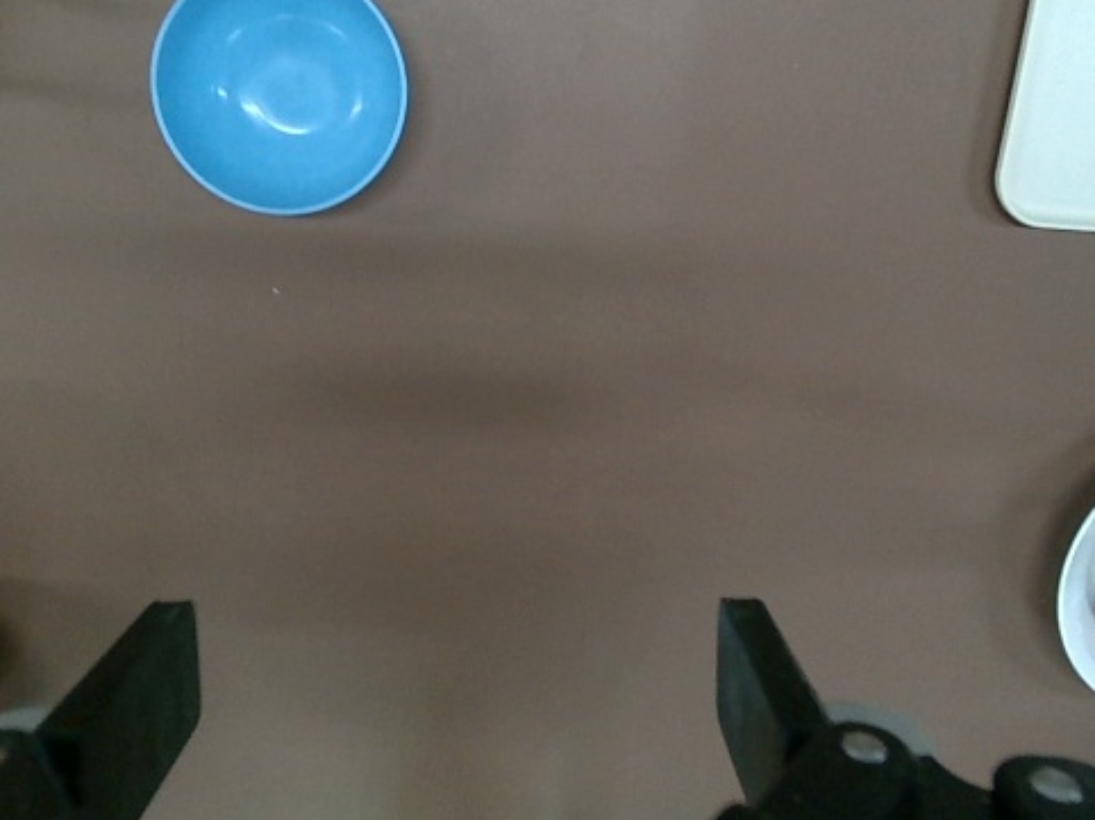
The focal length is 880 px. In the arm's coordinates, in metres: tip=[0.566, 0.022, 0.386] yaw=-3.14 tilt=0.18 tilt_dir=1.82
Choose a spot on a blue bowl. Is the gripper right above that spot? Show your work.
Blue bowl: pixel (278, 76)
Where the gripper would land: (470, 221)
Error right in the picture ≈ -0.106 m
Error up in the picture ≈ 0.090 m
Picture right, in the arm's axes = (cos(yaw), sin(yaw)) = (cos(-3.14), sin(-3.14)) = (-1.000, -0.002)
Picture up, in the arm's axes = (-sin(yaw), cos(yaw)) = (0.002, -1.000)
Move = error right × picture right + error up × picture up = -0.106 × (-1.000, -0.002) + 0.090 × (0.002, -1.000) = (0.106, -0.090) m
Target = tip + move = (0.566, 0.022) + (0.106, -0.090) = (0.672, -0.068) m
Length of the move = √(0.106² + (-0.090)²) = 0.139 m
Lined up (within 0.02 m)? 0.139 ≥ 0.02, so no
